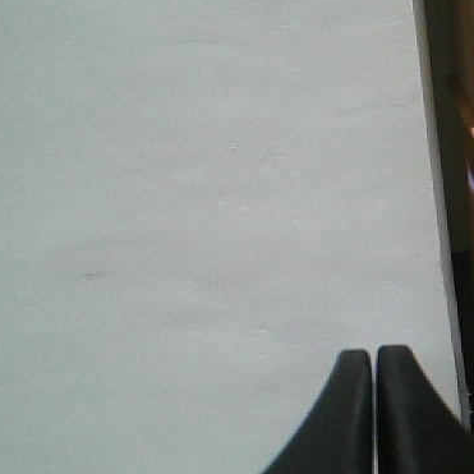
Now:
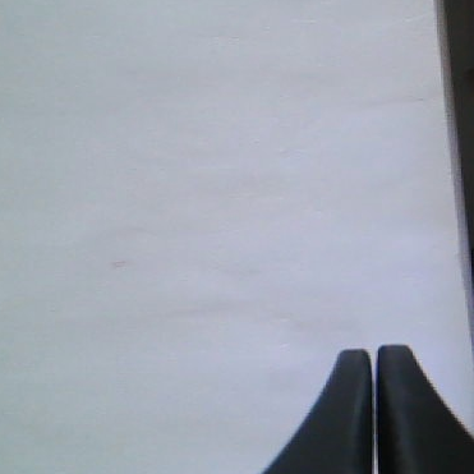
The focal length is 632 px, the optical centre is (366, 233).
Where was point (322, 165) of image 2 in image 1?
[300, 171]
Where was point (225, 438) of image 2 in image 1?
[204, 450]
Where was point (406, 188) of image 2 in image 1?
[386, 194]
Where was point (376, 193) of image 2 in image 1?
[355, 200]
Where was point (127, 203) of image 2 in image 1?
[99, 212]
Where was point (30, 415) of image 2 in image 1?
[1, 429]
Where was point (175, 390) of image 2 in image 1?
[152, 402]
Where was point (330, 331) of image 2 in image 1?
[310, 340]
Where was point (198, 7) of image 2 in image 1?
[170, 10]
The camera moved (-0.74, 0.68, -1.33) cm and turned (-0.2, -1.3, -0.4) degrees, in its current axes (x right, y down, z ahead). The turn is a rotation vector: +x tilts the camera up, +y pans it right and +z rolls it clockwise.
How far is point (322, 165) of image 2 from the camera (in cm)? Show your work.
Match in image 1: (300, 171)
Lens distortion: small
Without the rotation = (300, 171) rotated by (0.2, 1.3, 0.4) degrees = (315, 168)
Shift in x = 315 - 322 = -7 px, too small to triangulate
Depth by eye ≈ 77.3 cm
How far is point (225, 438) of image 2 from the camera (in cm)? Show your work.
Match in image 1: (204, 450)
Lens distortion: small
Without the rotation = (204, 450) rotated by (0.2, 1.3, 0.4) degrees = (218, 445)
Shift in x = 218 - 225 = -7 px, too small to triangulate
Depth by eye ≈ 98.8 cm
